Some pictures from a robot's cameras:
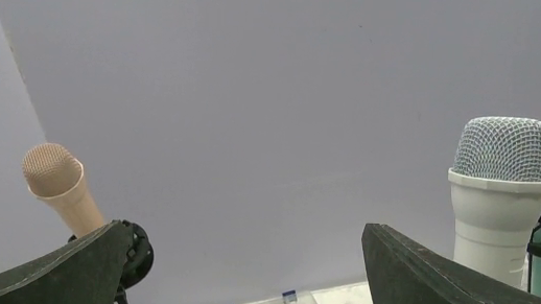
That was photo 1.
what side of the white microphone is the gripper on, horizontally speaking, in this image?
Left.
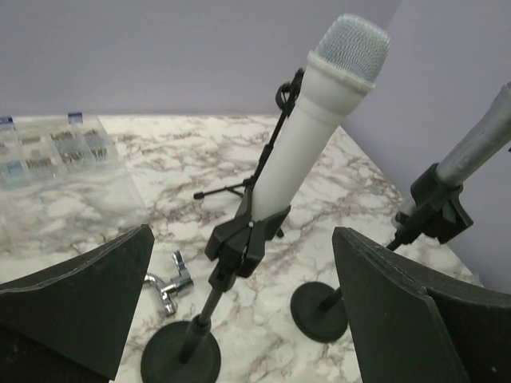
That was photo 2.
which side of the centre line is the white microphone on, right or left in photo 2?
Right.
